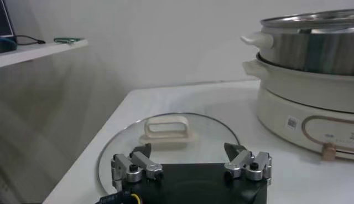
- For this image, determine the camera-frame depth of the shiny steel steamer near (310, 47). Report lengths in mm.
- 266 mm
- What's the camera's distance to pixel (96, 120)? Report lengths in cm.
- 82.1 cm
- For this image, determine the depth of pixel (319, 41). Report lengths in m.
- 0.254 m
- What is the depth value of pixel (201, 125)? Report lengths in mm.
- 443 mm
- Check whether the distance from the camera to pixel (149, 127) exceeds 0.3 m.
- Yes
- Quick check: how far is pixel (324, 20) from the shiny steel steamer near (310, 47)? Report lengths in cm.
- 3.7 cm
